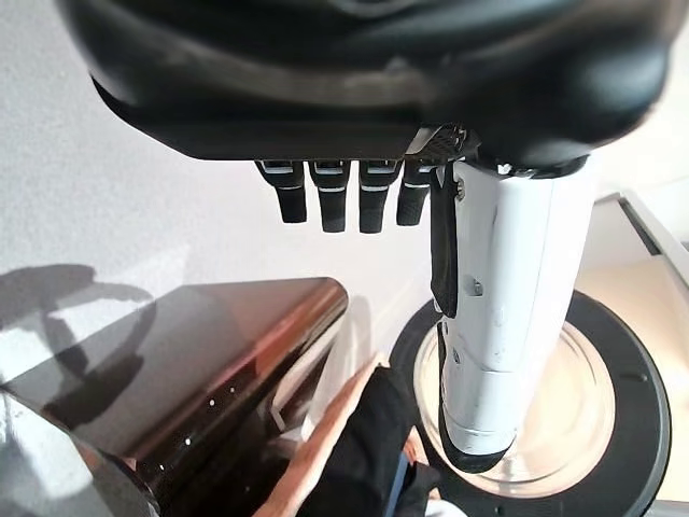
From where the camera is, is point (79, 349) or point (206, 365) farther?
point (79, 349)

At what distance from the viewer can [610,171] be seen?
45.54 inches

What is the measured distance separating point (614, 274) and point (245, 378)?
0.85 m

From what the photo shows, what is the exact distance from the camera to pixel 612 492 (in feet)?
1.07

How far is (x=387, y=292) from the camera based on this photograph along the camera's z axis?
1.02 m

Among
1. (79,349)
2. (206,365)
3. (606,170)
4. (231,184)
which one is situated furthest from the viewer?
(606,170)

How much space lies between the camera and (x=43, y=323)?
0.44 meters

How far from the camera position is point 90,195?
1.679ft

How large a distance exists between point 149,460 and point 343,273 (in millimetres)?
716

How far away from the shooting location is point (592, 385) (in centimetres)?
39.5

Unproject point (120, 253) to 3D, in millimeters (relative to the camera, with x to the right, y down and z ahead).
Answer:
(-357, -1, 524)

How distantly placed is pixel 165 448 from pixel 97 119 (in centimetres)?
55.6

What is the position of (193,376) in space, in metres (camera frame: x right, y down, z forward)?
(-0.125, 0.094, 0.268)

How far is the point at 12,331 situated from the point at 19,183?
0.19 metres

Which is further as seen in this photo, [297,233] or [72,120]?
[297,233]

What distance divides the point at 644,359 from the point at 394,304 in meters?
0.69

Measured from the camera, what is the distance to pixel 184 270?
592 mm

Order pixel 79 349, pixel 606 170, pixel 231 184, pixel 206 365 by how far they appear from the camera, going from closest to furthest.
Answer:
pixel 206 365 < pixel 79 349 < pixel 231 184 < pixel 606 170

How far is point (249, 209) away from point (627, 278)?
0.82 m

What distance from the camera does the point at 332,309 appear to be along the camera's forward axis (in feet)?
1.19

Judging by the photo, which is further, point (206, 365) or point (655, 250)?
point (655, 250)

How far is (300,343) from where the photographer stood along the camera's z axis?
0.32 m

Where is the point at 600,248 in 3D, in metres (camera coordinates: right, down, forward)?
(0.655, -0.016, 0.924)
